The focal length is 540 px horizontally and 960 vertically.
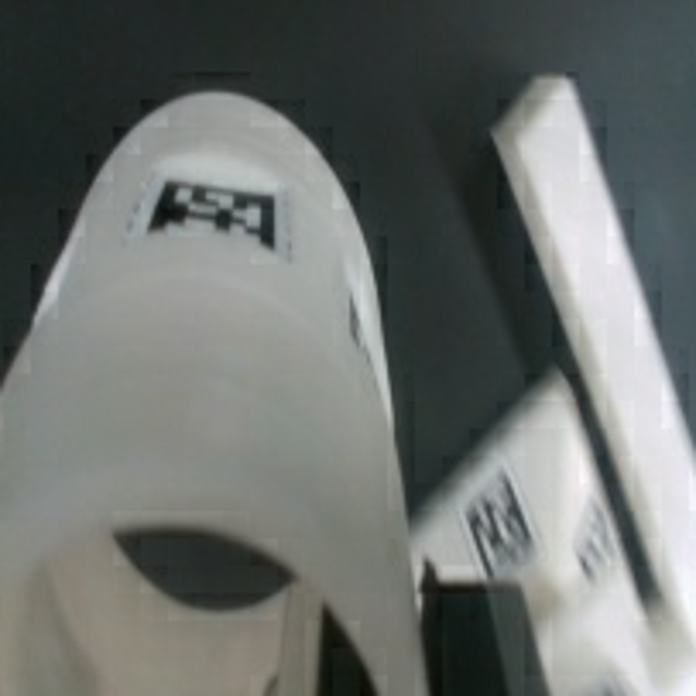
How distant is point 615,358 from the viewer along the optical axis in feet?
0.719

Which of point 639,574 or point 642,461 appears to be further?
point 639,574

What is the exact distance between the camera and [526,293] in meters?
0.242

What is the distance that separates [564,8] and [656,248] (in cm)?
7.7

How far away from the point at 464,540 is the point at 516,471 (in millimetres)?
28

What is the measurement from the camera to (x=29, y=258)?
22.6 cm

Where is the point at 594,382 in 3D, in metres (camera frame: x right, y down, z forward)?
(0.102, 0.008, 0.221)

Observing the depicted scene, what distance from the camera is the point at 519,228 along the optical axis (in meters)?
0.237

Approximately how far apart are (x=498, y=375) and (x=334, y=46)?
110 millimetres

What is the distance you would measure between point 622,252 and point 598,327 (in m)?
0.019

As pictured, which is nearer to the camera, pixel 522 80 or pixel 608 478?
pixel 522 80

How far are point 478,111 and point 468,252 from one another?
0.112ft

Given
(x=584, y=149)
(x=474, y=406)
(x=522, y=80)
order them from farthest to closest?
(x=474, y=406) → (x=522, y=80) → (x=584, y=149)

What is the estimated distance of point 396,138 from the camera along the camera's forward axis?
22.7cm

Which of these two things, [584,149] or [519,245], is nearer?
[584,149]

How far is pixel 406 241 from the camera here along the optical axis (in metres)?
0.235

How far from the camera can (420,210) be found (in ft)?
0.764

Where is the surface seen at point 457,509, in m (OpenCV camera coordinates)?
(0.048, 0.040, 0.237)

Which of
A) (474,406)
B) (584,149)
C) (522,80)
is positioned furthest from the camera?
(474,406)

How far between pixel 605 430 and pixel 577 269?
4.4 centimetres

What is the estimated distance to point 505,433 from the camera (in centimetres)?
23.3

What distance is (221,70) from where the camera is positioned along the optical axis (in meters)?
0.219

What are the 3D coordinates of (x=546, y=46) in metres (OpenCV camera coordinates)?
(0.083, -0.071, 0.224)
